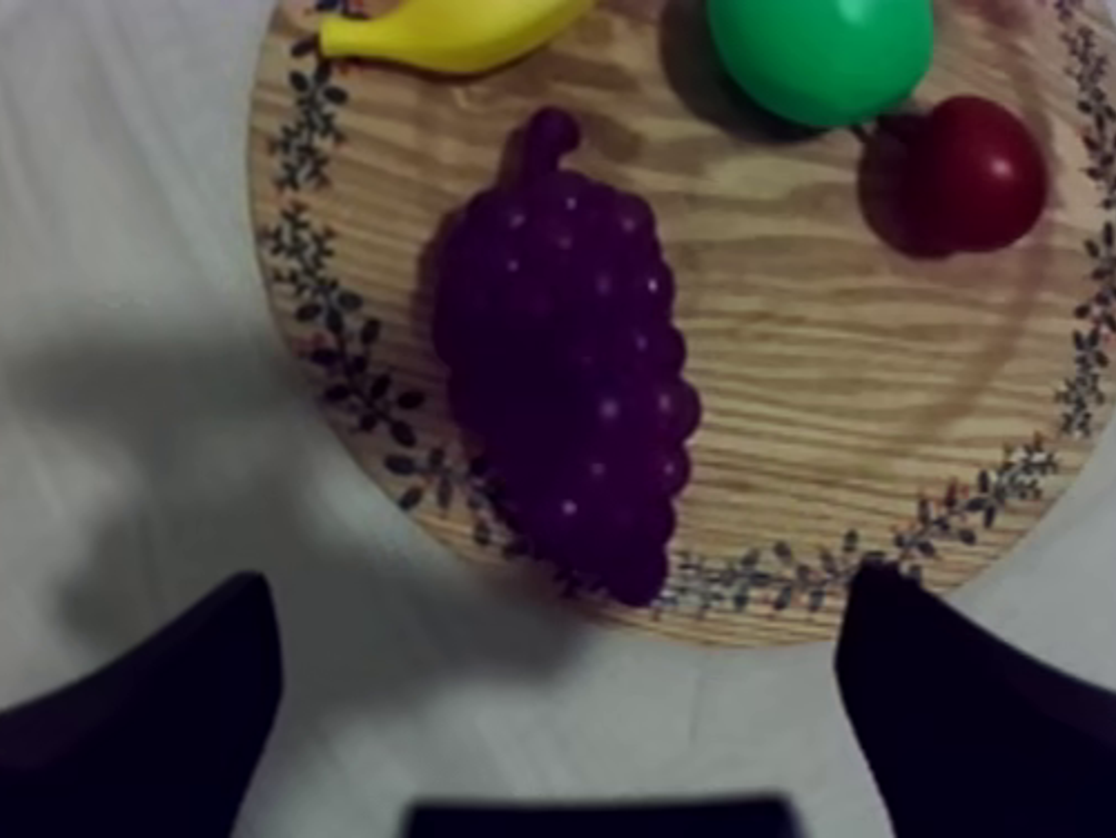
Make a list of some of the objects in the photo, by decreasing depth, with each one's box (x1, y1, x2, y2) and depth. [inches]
1. red toy fruit: [907, 96, 1049, 252]; 9.0 in
2. purple grape bunch: [432, 107, 702, 606]; 8.4 in

